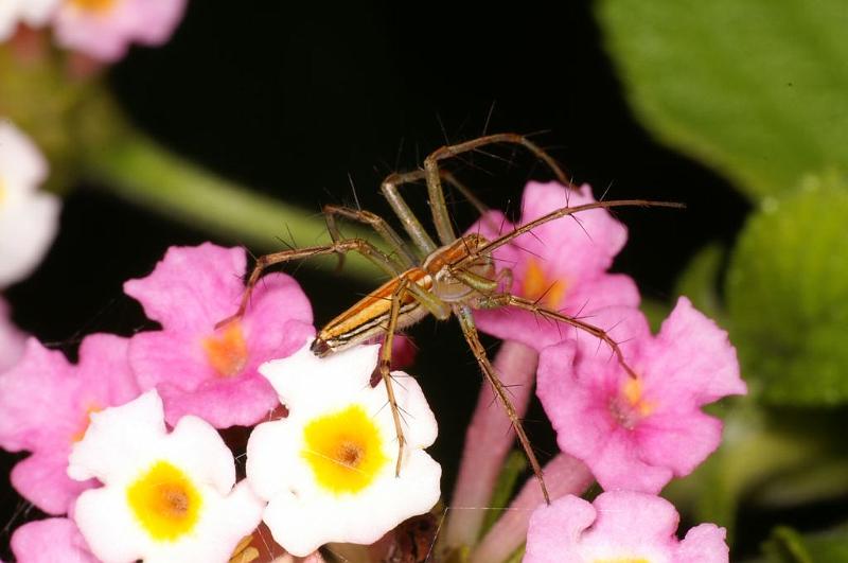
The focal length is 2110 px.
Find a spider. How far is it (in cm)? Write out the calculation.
Location: (435, 277)
Edge pixels: (244, 293), (676, 204)
Apparent span = sqrt((676 - 244)^2 + (293 - 204)^2) = 441 px
Actual span: about 2.4 cm
Distance = focal length * actual span / apparent span = 2110 * 2.4 / 441 = 11.5 cm
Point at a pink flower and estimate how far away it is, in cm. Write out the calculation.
Location: (643, 403)
Edge pixels: (557, 437), (735, 354)
Apparent span = sqrt((735 - 557)^2 + (437 - 354)^2) = 196 px
Actual span: about 1.0 cm
Distance = focal length * actual span / apparent span = 2110 * 1.0 / 196 = 10.8 cm
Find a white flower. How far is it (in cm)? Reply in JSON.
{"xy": [340, 453], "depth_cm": 10.6}
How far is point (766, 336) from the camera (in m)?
0.140
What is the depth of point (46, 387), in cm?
11.5
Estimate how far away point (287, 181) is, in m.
0.164
